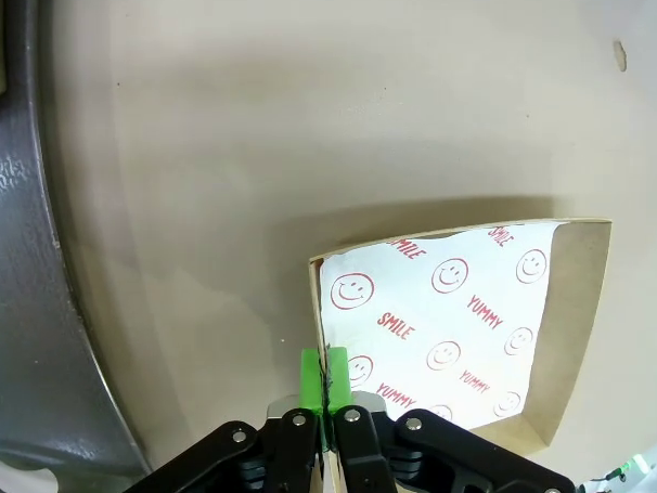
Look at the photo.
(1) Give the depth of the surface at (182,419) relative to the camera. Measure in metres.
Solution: 0.19 metres
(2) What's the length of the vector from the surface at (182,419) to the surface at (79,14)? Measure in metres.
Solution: 0.20 metres
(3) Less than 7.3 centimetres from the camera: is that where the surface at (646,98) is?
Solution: No
